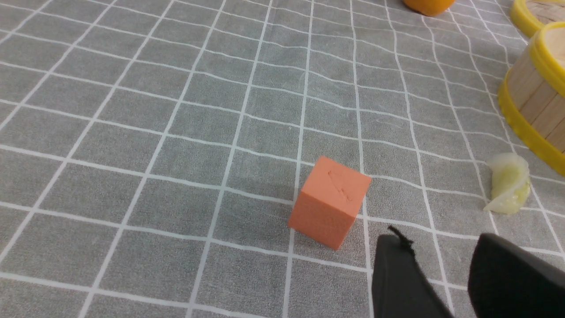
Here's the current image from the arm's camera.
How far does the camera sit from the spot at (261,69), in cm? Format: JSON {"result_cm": 35.6}
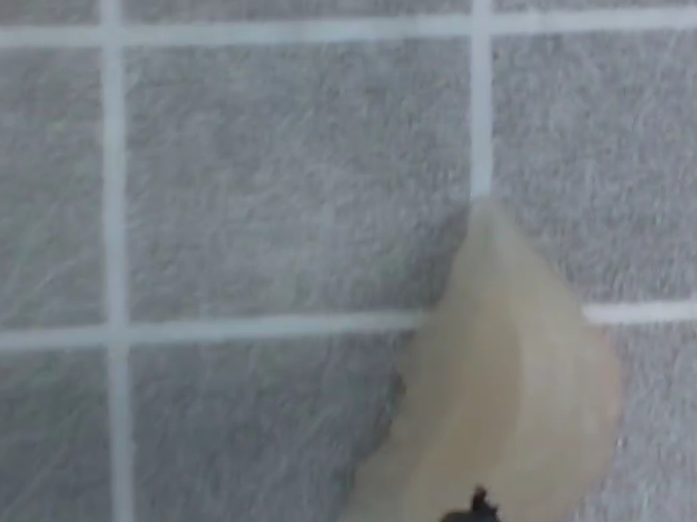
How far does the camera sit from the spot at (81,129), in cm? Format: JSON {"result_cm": 16.5}
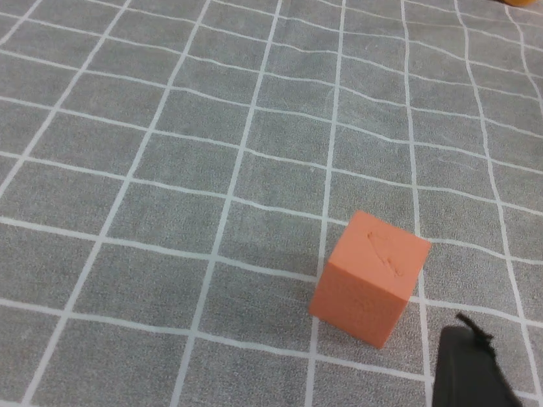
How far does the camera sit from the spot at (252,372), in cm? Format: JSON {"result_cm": 21.5}
